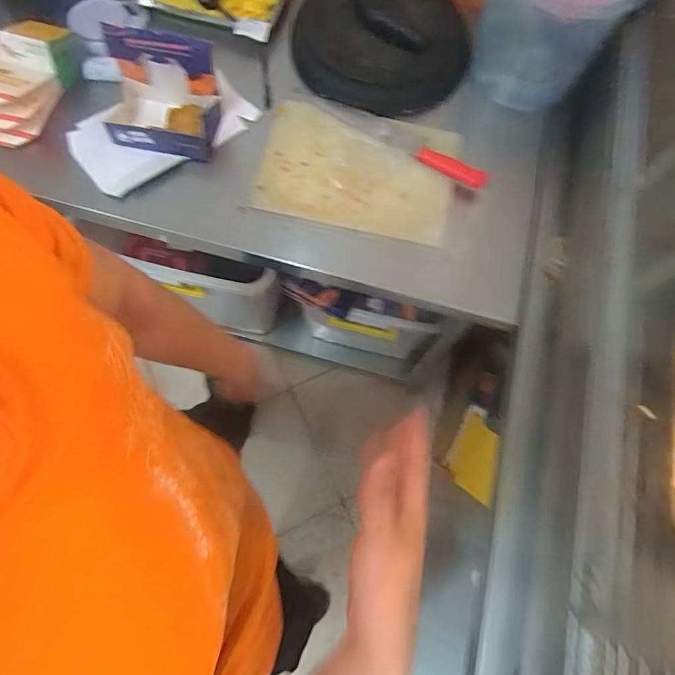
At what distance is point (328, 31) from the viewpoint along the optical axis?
0.918m

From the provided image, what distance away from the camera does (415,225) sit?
2.700 ft

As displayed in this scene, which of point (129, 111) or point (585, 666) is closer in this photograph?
point (585, 666)

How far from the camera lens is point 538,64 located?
841 mm

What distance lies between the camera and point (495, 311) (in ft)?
2.558

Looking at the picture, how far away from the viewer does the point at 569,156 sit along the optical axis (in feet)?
3.083

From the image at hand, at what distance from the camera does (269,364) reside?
1641 mm

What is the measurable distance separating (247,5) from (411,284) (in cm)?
69.0

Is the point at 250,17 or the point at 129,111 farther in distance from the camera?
the point at 250,17

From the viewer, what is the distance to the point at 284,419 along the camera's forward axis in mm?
1557

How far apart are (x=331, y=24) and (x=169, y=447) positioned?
886mm

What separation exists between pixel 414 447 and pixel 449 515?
1.113 m

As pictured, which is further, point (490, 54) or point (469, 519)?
point (469, 519)

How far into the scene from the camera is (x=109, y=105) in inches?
34.42

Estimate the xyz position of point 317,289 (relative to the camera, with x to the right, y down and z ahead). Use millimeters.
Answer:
(-45, -108, 1059)

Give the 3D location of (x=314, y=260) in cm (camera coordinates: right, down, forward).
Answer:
(-3.9, -12.9, 79.5)

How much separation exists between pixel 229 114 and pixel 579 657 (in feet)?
3.225

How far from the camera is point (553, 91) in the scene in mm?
872

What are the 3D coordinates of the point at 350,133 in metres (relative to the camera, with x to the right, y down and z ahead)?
(0.024, -0.377, 0.870)

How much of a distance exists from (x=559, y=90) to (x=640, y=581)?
2.645 ft

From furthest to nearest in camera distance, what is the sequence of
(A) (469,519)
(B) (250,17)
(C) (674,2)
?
(A) (469,519) > (B) (250,17) > (C) (674,2)

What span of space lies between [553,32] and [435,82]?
8.41 inches

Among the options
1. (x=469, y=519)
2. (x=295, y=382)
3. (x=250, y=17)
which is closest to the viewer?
(x=250, y=17)
